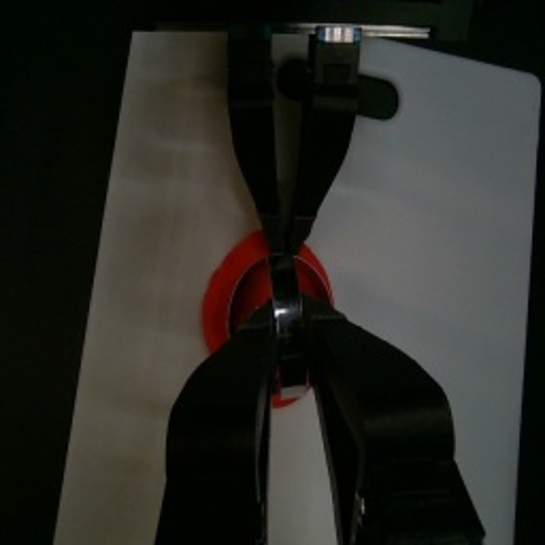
1. I'd like the distance from the camera to point 75,169. Measure in cm. Roughly is fine. Tell me briefly.
21 cm.
2. depth of point 107,239
Measure in cm. Roughly is fine. Tell me briefly.
It's roughly 20 cm from the lens.
3. For this image, determine the depth of point 341,265. Measure in cm. Roughly is fine. Tell me briefly.
Its depth is about 21 cm.
4. Say the depth of point 390,118. Measure in cm. Roughly is fine. Tell me briefly.
It's 22 cm away.
